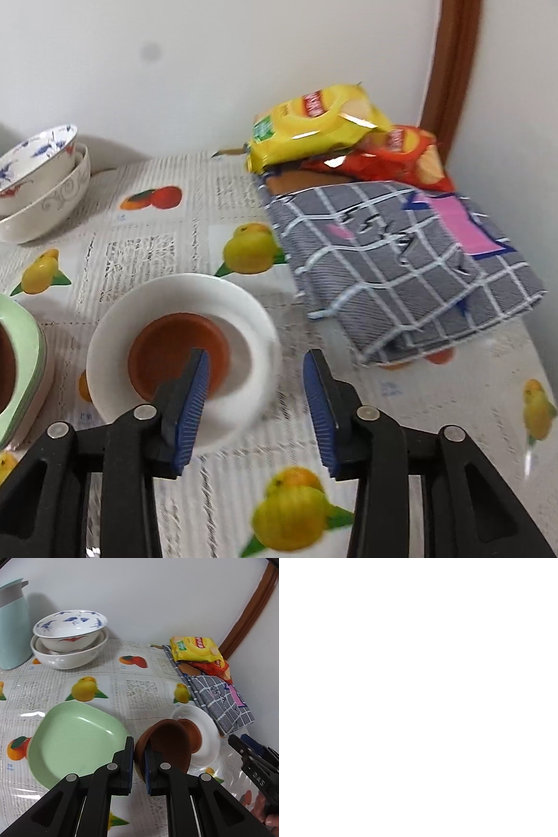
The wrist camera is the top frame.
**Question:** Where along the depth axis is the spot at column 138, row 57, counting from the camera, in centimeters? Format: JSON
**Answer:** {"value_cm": 29.9}

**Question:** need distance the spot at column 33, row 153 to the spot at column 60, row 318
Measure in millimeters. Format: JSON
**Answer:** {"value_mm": 304}

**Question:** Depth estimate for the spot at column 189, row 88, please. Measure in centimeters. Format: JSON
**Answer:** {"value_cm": 35.9}

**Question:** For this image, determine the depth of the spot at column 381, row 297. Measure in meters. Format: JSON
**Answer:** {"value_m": 0.208}

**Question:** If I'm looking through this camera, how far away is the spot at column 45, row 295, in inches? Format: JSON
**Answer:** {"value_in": 9.6}

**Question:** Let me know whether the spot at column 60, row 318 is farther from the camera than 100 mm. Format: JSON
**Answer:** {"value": true}

